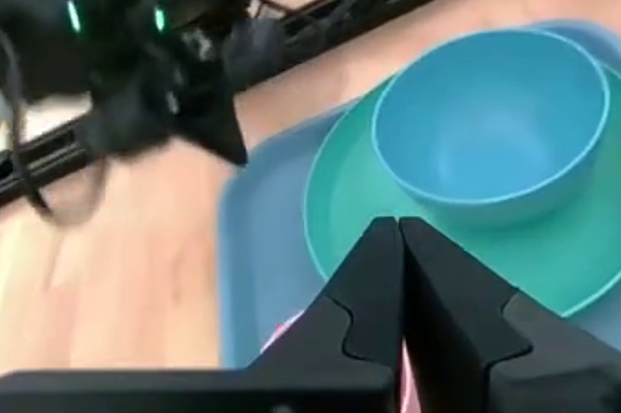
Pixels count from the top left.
| estimated width of the bowl near <490, 137> | 0.142 m. |
